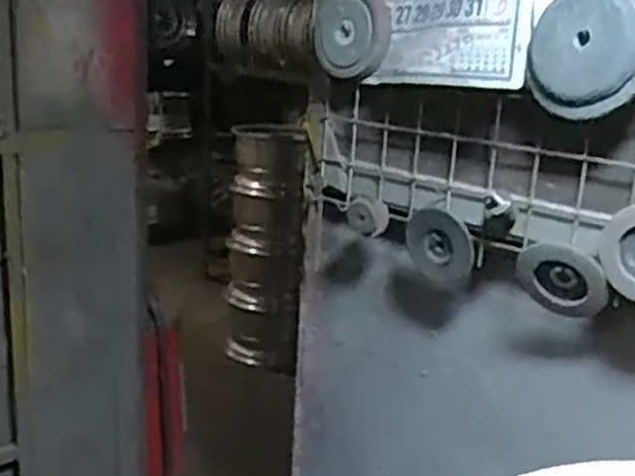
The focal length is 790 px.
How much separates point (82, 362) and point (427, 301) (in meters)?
0.765

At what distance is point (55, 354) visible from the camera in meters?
1.442

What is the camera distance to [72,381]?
57.41 inches

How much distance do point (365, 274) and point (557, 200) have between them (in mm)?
326

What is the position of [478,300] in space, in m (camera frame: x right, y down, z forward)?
(0.194, 0.076, 0.952)

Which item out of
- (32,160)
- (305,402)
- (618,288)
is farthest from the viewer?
(32,160)

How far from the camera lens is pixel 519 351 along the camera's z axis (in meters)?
0.921

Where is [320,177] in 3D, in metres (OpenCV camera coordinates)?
(0.004, -0.082, 1.057)

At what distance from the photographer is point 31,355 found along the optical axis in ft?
4.634

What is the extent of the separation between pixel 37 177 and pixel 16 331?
278 mm

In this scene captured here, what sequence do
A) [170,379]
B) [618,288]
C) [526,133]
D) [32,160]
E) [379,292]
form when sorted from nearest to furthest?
[618,288] → [526,133] → [379,292] → [32,160] → [170,379]

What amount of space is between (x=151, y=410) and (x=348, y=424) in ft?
1.825

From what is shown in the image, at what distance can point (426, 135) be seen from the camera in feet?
3.040

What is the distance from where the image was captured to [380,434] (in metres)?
1.104

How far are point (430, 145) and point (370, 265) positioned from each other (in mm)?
216

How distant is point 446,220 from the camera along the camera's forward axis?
91.3 cm

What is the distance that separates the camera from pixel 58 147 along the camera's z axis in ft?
4.506

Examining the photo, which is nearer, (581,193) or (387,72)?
(581,193)

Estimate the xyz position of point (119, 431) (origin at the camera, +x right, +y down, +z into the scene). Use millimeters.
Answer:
(-383, 373, 1514)

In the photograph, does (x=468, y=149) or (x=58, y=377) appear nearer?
(x=468, y=149)

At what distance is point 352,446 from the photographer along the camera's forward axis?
1.134 meters

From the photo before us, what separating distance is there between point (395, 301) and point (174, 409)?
2.298 feet

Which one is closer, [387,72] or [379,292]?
[387,72]
